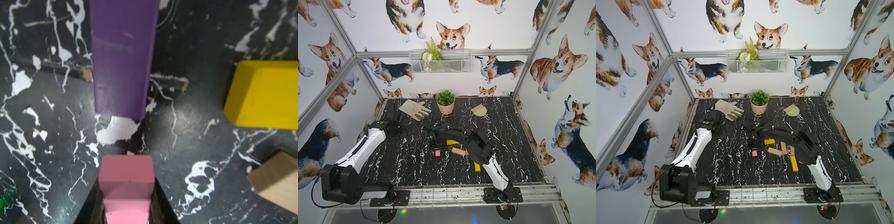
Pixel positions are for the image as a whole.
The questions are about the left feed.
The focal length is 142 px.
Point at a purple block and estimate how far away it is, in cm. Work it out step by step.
Position in the image: (123, 46)
Endpoints: (91, 43), (153, 51)
Span in pixels = sqrt((153 - 91)**2 + (51 - 43)**2) = 63 px
True span ~ 3.0 cm
Depth = focal length * true span / span in pixels = 142 * 3.0 / 63 = 6.8 cm
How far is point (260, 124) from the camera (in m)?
0.074
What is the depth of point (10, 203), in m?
0.182
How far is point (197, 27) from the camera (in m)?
0.071
